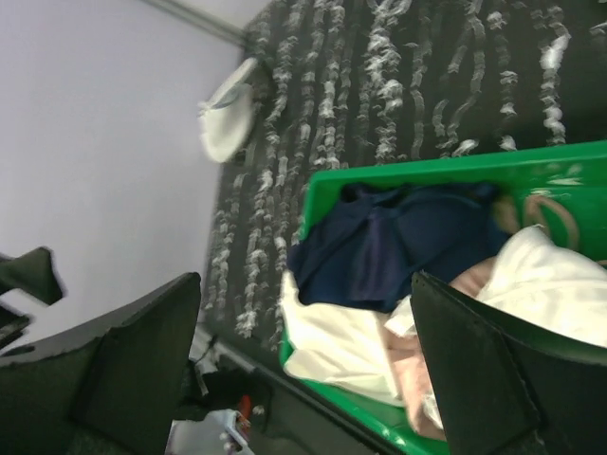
pixel (249,430) / pixel (393,397) distance (meters) = 0.353
closer to camera (pixel (30,237) vs pixel (393,397)) = pixel (393,397)
pixel (249,430) camera range (meters) = 0.607
pixel (538,168) depth value (meters) = 0.258
